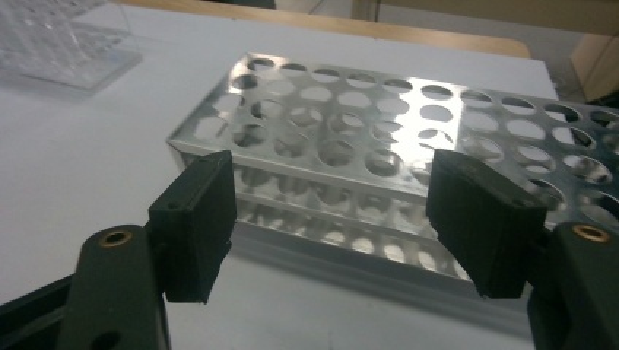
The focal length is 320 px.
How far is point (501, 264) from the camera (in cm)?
7.3
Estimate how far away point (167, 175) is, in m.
0.25
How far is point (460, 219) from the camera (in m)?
0.09
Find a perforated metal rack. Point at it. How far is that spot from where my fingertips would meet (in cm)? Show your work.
Where the fingertips would meet: at (334, 193), depth ≈ 11.2 cm
Perforated metal rack: at (332, 130), depth ≈ 16.7 cm
Forward = object depth - fingertip depth = 16.7 - 11.2 = 5.5 cm
Right of the fingertips ≈ 0.3 cm
Down from the fingertips ≈ -3.0 cm
Straight-line distance = sqrt(forward^2 + right^2 + down^2) = sqrt(5.5^2 + 0.3^2 + (-3.0)^2) = 6.3 cm
